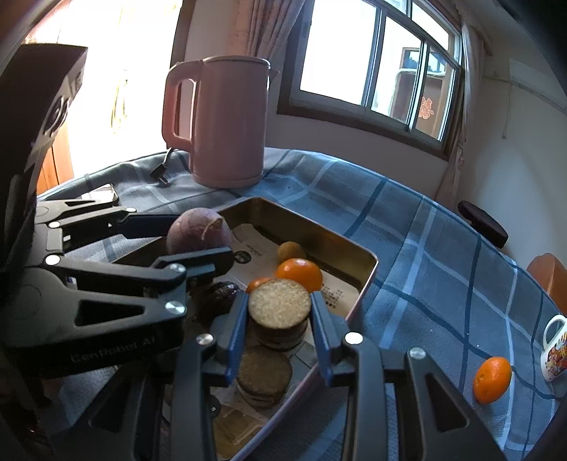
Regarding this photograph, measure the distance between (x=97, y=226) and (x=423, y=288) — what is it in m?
0.312

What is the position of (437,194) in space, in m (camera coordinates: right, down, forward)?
(1.733, -0.524, 1.822)

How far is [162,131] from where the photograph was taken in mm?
306

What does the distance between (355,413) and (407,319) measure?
17.4cm

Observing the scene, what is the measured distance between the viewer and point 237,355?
7.9 cm

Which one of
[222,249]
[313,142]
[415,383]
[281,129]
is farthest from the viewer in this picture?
[313,142]

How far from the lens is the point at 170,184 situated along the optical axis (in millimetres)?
339

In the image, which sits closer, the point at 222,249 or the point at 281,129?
the point at 222,249

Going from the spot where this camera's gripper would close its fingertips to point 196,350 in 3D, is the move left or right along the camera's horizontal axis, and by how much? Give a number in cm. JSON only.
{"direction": "left", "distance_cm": 3.1}

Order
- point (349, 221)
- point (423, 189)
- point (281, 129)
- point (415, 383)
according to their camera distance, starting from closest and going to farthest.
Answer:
point (415, 383), point (349, 221), point (281, 129), point (423, 189)

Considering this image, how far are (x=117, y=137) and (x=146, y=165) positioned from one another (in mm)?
1743

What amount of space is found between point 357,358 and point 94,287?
0.106 metres

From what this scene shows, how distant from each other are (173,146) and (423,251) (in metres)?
0.442

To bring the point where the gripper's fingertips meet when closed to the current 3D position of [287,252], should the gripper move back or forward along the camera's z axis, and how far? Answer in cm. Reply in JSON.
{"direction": "forward", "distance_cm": 7.6}

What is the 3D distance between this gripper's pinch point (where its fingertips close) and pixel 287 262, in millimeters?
57

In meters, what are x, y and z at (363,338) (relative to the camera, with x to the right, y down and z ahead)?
(0.034, 0.037, 0.074)

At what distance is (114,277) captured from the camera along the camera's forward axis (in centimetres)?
6.8

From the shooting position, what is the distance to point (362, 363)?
61mm

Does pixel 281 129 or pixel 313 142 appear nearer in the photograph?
pixel 281 129

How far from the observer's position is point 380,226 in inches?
11.69

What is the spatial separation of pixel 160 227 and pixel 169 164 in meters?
0.305

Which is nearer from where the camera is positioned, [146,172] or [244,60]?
[244,60]

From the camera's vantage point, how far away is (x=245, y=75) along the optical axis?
257mm

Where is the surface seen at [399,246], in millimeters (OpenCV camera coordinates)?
(172, 5, 270)

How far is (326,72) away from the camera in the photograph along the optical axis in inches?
38.04

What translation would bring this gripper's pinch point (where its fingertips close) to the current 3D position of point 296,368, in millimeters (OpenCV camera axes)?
(13, 52, 6)

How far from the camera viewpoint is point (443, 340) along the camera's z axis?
15.6cm
